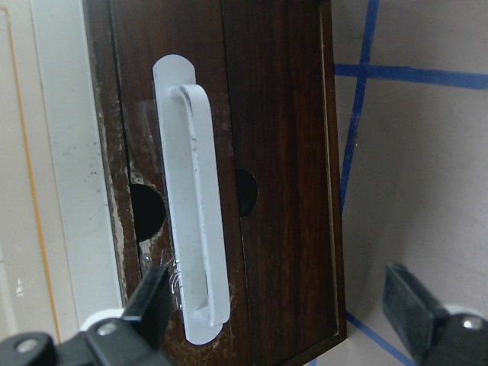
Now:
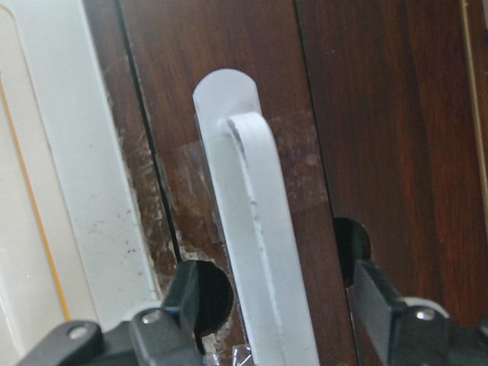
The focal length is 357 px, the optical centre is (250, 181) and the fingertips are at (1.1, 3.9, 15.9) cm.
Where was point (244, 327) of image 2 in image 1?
[171, 235]
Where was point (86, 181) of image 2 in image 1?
[66, 116]
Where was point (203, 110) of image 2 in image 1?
[159, 79]
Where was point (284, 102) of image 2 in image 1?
[211, 85]
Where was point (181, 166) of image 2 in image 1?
[139, 115]
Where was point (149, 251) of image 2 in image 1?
[109, 172]
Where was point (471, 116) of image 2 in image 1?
[322, 116]
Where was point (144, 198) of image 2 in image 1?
[110, 133]
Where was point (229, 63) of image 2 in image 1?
[178, 52]
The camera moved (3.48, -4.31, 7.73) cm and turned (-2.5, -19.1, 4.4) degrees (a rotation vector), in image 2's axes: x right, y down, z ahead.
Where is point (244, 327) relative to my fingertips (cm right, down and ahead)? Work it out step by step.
Match in image 1: (171, 235)
Lens distortion: small
Without the rotation = (171, 235) rotated by (2.5, 19.1, -4.4) degrees = (295, 220)
Disparity in y = 220 - 327 = -107 px
Pixels from centre = 220 - 181 = 39 px
Depth = (focal length * move down - pixels from centre * move ahead) / disparity = (357 * (-4.31) - 39 * 7.73) / (-107) = (-1538.67 - 301.47) / (-107) = -1840.14 / (-107) = 17.2 cm
Right of the camera = (x - centre x) * depth / focal length = (244 - 250) * 17.2 / 357 = -0.3 cm
Down from the camera = (y - centre y) * depth / focal length = (327 - 181) * 17.2 / 357 = 7.0 cm
From the fingertips = (right, down, depth) - fingertips = (-0.3, 7.0, 17.2) - (1.1, 3.9, 15.9) = (-1.4, 3.1, 1.3) cm
Is that point where the fingertips would close? no
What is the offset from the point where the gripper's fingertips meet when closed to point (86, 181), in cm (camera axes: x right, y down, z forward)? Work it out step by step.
Match in image 1: (66, 116)
Lens distortion: small
Without the rotation = (66, 116) rotated by (2.5, 19.1, -4.4) degrees = (193, 116)
Disparity in x = 193 - 86 = 107 px
Pixels from centre = 193 - 250 = -57 px
Depth = (focal length * move right - pixels from centre * move ahead) / disparity = (357 * 3.48 - (-57) * 7.73) / 107 = (1242.36 - (-440.61)) / 107 = 1682.97 / 107 = 15.7 cm
Right of the camera = (x - centre x) * depth / focal length = (86 - 250) * 15.7 / 357 = -7.2 cm
Down from the camera = (y - centre y) * depth / focal length = (181 - 181) * 15.7 / 357 = 0.0 cm
From the fingertips = (right, down, depth) - fingertips = (-7.2, 0.0, 15.7) - (1.1, 3.9, 15.9) = (-8.3, -3.9, -0.2) cm
Is that point where the fingertips would close? no
